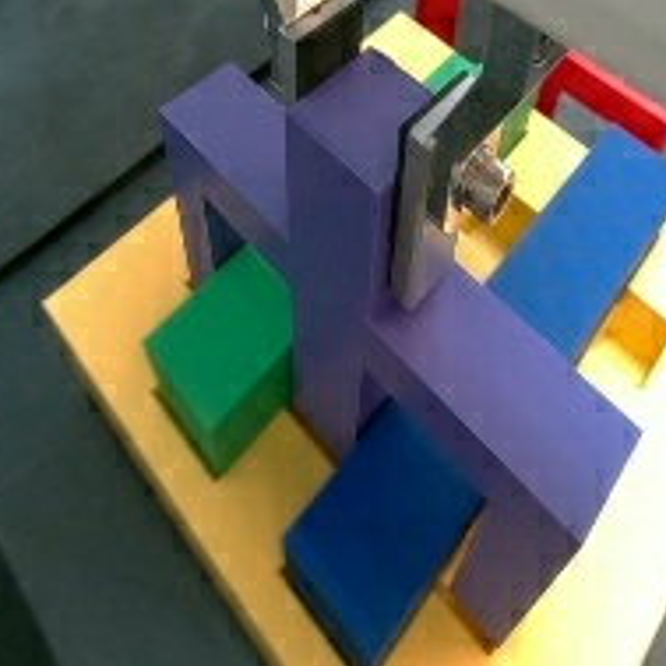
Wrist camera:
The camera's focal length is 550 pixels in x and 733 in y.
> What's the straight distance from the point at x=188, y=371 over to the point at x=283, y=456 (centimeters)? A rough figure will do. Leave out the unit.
4
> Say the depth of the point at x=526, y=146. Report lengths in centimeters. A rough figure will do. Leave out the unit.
28
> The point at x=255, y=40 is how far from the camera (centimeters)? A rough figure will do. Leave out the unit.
37
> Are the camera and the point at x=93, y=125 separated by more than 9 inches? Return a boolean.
true
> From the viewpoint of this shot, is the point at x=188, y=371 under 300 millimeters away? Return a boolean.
true
